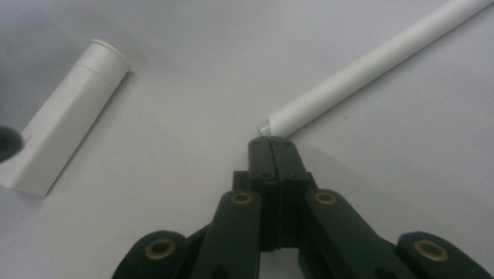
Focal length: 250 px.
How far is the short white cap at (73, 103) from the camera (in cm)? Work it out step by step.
Real size ≈ 8.8 cm
Endpoints: (16, 190), (111, 46)
Size in pixels = √((111 - 16)² + (190 - 46)²) = 173 px
Depth = focal length × real size / size in pixels = 250 × 8.8 / 173 = 12.7 cm
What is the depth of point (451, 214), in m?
0.093
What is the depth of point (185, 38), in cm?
16.9
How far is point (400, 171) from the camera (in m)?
0.104
